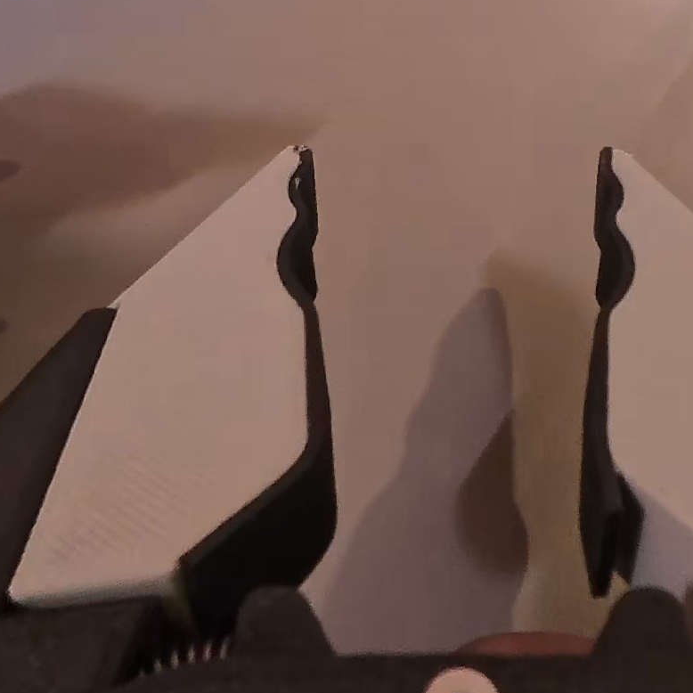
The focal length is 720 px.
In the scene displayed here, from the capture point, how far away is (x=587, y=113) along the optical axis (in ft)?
0.69

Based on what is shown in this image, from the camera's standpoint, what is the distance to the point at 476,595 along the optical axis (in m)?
0.17

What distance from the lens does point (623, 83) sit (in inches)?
8.38

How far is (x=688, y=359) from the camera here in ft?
0.26

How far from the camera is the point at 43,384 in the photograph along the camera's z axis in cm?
8.9

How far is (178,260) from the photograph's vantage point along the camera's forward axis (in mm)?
104
